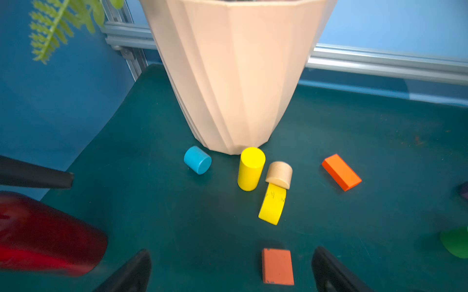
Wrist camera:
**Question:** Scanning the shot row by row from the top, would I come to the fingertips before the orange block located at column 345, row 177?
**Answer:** no

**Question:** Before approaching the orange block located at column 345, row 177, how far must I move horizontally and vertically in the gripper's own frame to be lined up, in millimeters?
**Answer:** right by 161 millimeters / down by 39 millimeters

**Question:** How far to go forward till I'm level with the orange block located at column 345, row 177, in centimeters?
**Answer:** 13.2 centimeters

